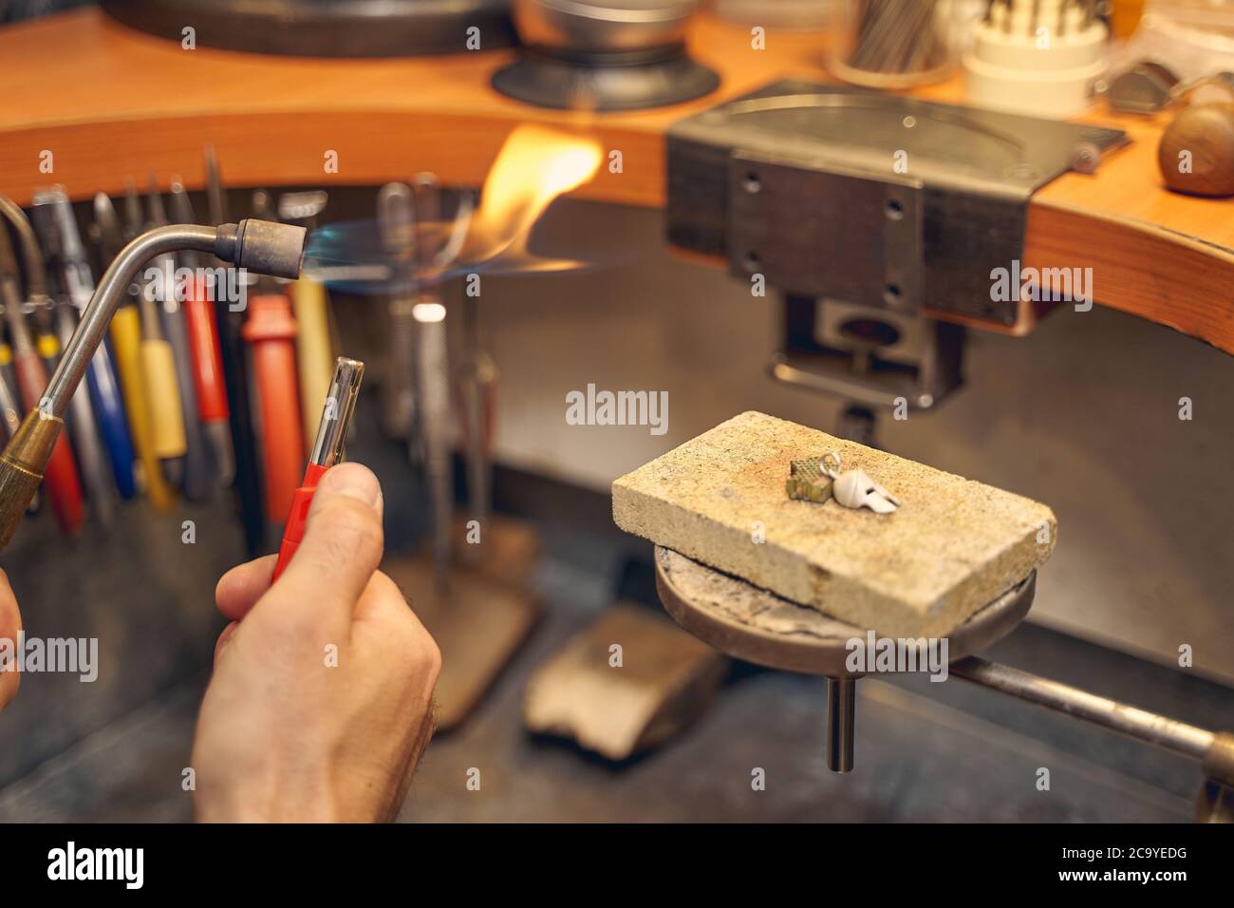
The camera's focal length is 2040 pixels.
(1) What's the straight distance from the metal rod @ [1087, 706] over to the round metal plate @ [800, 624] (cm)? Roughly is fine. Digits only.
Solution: 11
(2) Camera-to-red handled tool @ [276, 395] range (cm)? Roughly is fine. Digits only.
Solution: 102
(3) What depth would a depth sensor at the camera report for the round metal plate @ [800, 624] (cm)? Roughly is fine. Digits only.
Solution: 59
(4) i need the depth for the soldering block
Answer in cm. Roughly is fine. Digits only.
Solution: 60
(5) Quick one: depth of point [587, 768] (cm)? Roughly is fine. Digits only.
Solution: 120
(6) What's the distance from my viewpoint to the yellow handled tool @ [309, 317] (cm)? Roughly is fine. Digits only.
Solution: 106
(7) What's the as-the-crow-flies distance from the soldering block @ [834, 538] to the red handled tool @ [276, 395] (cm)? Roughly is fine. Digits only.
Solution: 49
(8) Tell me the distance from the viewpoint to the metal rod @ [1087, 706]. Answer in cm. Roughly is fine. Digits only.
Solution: 65
